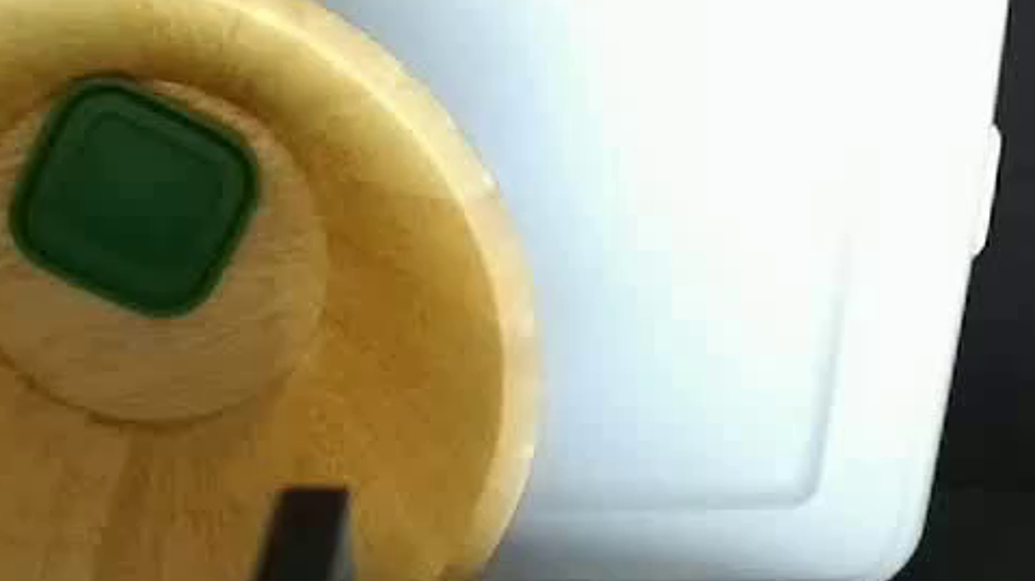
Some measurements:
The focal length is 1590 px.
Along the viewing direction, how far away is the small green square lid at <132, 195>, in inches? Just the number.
26.2

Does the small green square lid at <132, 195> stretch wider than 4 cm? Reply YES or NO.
YES

